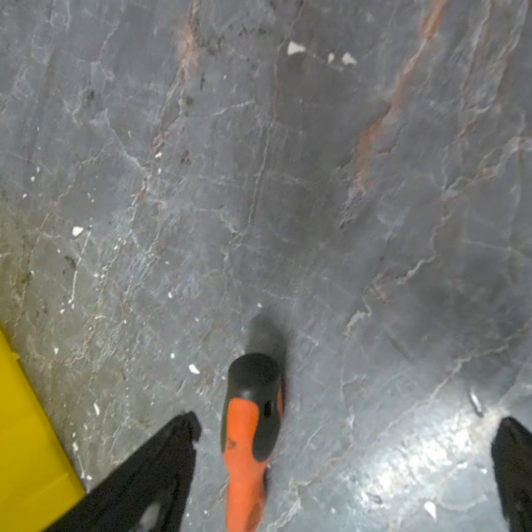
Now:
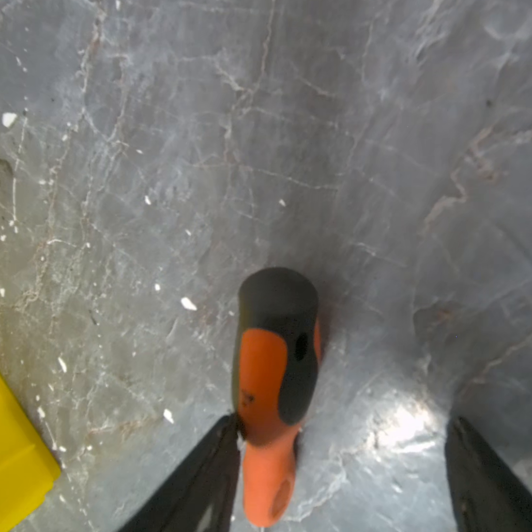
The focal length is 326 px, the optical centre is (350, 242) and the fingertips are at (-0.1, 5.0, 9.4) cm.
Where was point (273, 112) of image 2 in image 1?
[255, 248]
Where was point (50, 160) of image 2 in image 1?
[103, 261]
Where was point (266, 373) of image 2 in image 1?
[245, 427]
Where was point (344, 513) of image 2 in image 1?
out of view
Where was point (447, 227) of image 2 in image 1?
[361, 331]
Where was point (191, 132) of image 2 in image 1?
[202, 254]
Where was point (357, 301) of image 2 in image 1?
[307, 375]
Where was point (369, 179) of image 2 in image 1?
[313, 296]
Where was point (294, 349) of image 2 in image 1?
[263, 411]
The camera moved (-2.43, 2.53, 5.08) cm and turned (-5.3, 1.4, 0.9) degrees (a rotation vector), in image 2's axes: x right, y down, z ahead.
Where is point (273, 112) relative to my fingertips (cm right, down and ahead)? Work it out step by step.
Match in image 1: (255, 248)
Lens distortion: small
Without the rotation = (255, 248) rotated by (5.3, -1.4, -0.9) degrees = (246, 219)
Disparity in y = 219 − 112 = 107 px
Pixels from centre = 219 − 242 = -23 px
Depth = (focal length × move down − pixels from centre × move ahead) ÷ disparity = (326 × 2.53 − (-23) × 5.08) ÷ 107 = (824.78 − (-116.84)) ÷ 107 = 941.62 ÷ 107 = 8.8 cm
Right of the camera ≈ -2.1 cm
Down from the camera ≈ -3.3 cm
From the fingertips = (right, down, depth) − fingertips = (-2.1, -3.3, 8.8) − (-0.1, 5.0, 9.4) = (-2.0, -8.3, -0.6) cm
Is that point where the fingertips would close? no
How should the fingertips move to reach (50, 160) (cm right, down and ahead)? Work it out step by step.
Match in image 1: (103, 261)
Lens distortion: small, but non-square pixels can throw off triangulation
Depth ≈ 12.6 cm
Right of the camera ≈ -11.6 cm
Down from the camera ≈ -3.0 cm
From the fingertips = (right, down, depth) − fingertips = (-11.6, -3.0, 12.6) − (-0.1, 5.0, 9.4) = (-11.5, -8.0, 3.2) cm
Is that point where the fingertips would close? no
